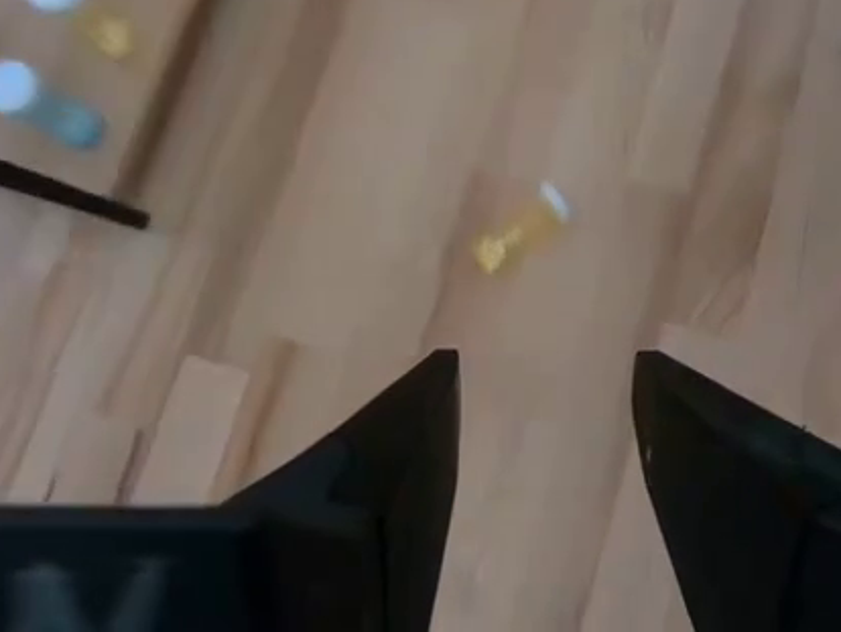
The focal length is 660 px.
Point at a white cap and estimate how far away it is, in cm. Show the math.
Location: (7, 76)
Endpoints: (8, 59), (8, 112)
Apparent span = 112 - 59 = 53 px
Actual span: about 2.6 cm
Distance from the camera = focal length * actual span / apparent span = 660 * 2.6 / 53 = 32.4 cm
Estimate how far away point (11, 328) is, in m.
0.396
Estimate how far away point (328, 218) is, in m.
0.410
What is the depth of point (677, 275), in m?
0.410
